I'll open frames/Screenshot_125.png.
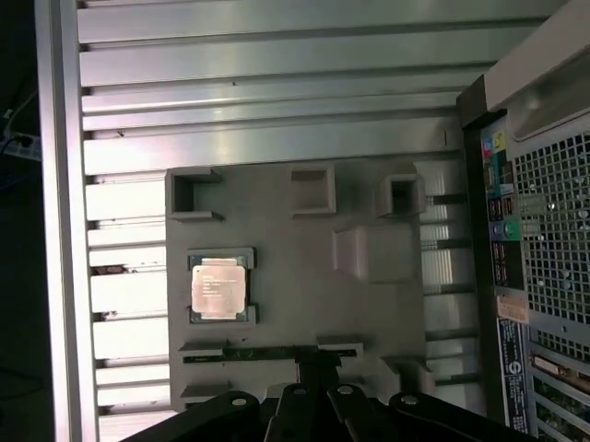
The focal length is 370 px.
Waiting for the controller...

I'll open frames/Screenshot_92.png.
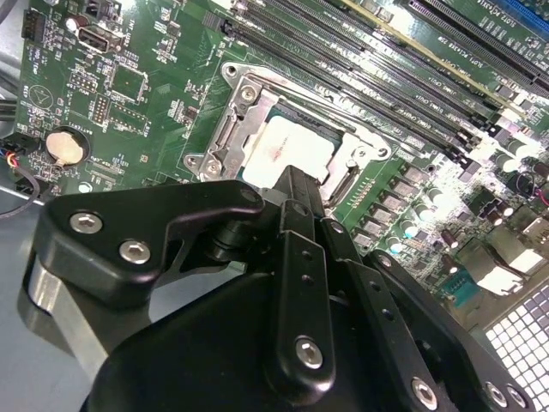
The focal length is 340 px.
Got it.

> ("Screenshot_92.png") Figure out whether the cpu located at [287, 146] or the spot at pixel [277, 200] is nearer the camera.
The spot at pixel [277, 200]
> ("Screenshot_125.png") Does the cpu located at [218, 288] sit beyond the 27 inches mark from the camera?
No
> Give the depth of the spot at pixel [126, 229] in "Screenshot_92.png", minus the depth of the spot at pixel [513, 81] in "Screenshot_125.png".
-6.5 inches
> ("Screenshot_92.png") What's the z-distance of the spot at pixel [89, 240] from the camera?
About 2.7 inches
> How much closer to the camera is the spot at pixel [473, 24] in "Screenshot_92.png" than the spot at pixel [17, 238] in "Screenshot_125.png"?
37.6 inches
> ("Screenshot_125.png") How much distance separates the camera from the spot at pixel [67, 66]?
About 12.7 inches
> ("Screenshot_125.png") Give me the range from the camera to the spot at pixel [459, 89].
About 13.0 inches
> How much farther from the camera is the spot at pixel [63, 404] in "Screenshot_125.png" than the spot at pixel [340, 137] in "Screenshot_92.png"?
4.8 inches
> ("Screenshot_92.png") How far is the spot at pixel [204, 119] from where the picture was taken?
About 7.3 inches
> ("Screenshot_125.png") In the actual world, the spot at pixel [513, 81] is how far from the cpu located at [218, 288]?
About 10.2 inches
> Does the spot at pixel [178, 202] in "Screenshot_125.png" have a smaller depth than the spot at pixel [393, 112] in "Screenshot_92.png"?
No
